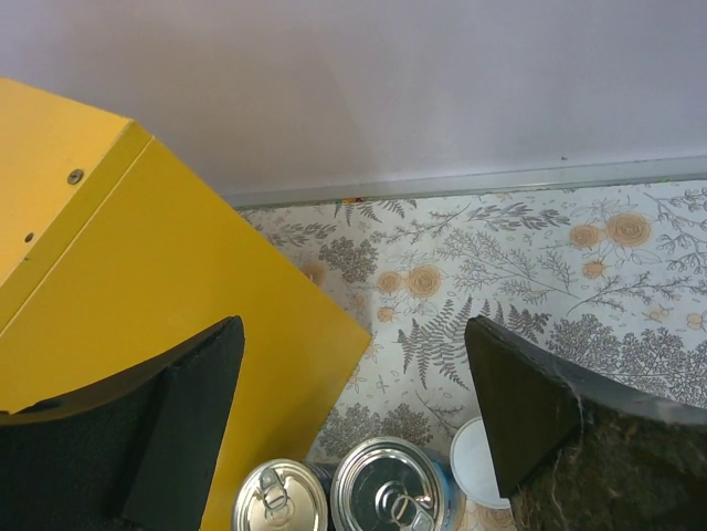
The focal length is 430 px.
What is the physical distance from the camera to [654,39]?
345 mm

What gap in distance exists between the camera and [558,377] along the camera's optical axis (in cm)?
9.0

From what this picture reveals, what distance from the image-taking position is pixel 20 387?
19.5 centimetres

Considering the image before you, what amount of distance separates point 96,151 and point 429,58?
1.006 ft

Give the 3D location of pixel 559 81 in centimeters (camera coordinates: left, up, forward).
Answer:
(-18.7, 17.5, 39.6)

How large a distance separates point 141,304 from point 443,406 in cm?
30.6

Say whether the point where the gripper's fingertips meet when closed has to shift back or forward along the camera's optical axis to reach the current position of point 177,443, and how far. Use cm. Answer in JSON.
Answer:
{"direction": "back", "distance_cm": 5.6}

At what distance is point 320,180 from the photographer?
60.8 centimetres

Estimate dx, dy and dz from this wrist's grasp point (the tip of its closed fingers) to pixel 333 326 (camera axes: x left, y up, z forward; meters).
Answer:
(0.022, -0.034, 0.260)

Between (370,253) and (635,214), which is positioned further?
(370,253)

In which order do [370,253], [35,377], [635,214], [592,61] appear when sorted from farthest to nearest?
[370,253], [635,214], [592,61], [35,377]

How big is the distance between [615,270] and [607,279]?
1.3 cm

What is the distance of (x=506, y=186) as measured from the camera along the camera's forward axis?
0.511 metres

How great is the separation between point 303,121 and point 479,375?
0.432 metres

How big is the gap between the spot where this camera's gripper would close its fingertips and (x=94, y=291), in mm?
140

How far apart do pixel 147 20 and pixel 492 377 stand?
17.73 inches

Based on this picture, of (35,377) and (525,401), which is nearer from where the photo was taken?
(525,401)

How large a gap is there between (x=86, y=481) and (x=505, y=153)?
1.683ft

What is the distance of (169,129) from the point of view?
0.549m

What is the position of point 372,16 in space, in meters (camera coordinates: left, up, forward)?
(-0.013, 0.216, 0.364)

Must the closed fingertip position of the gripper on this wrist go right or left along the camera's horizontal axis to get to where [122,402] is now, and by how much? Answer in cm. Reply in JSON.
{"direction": "left", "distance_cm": 4.1}

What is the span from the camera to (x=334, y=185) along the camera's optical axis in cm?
60.6

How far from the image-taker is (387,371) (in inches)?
18.30

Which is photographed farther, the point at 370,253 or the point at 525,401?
the point at 370,253

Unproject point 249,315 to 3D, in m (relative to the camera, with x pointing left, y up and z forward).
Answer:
(0.077, -0.032, 0.307)

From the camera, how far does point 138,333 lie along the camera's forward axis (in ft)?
0.776

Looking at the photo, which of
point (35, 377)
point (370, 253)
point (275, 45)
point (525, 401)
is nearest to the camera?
point (525, 401)
